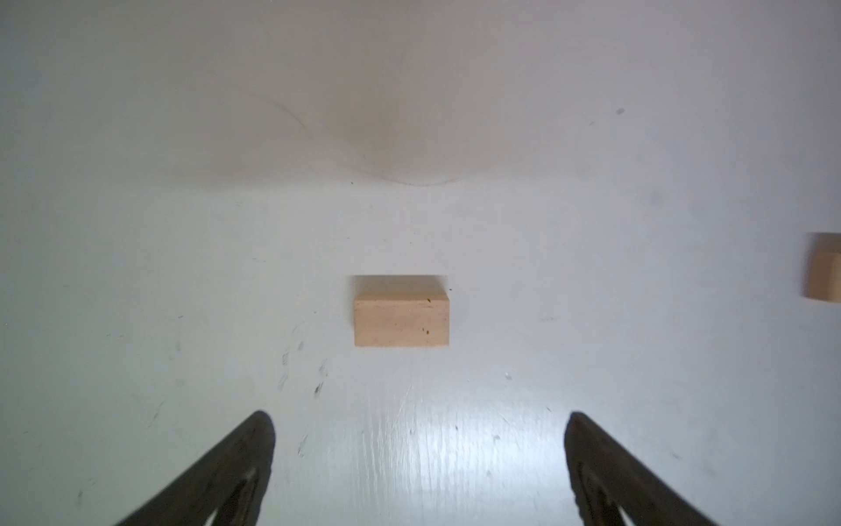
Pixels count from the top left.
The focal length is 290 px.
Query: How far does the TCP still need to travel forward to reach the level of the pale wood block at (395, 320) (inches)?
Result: 3.2
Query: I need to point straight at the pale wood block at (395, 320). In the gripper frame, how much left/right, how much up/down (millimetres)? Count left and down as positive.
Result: [14, 22]
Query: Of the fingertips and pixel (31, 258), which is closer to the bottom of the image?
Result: the fingertips
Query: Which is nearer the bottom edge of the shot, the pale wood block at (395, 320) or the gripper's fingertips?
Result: the gripper's fingertips
